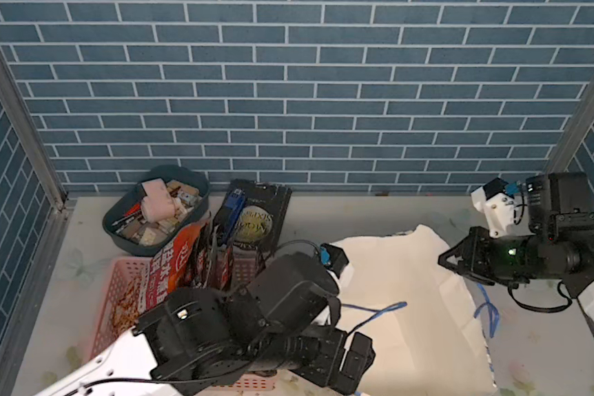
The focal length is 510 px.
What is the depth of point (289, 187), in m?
1.240
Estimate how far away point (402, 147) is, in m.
1.176
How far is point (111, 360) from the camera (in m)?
0.419
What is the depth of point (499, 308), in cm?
64.5
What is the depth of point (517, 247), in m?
0.638
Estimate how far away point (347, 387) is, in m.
0.542
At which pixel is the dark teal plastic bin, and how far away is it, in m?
(130, 223), 1.143 m
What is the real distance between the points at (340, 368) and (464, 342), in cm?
26.4
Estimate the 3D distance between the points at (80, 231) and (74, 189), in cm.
15.2
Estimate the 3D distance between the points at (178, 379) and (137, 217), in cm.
79.1
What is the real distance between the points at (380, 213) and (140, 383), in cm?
90.3
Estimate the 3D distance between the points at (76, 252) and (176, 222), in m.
0.227
